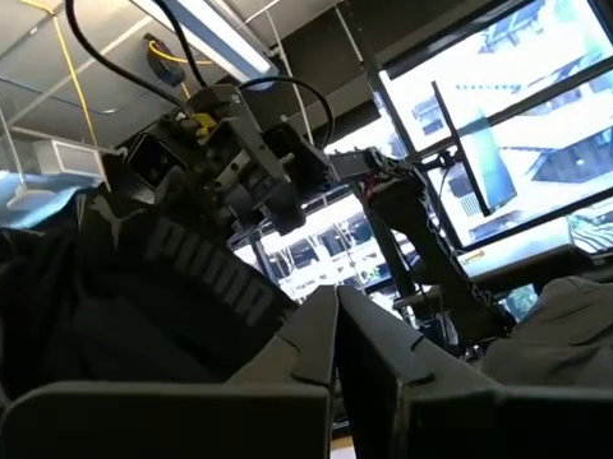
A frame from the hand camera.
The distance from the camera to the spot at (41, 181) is 306 centimetres.
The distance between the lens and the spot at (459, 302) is 68 centimetres.
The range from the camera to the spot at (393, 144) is 319 centimetres.
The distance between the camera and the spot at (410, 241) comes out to 67 centimetres.
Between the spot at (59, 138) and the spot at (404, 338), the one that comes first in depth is the spot at (404, 338).
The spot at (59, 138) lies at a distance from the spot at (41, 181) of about 43 centimetres.
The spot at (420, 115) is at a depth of 317 centimetres.
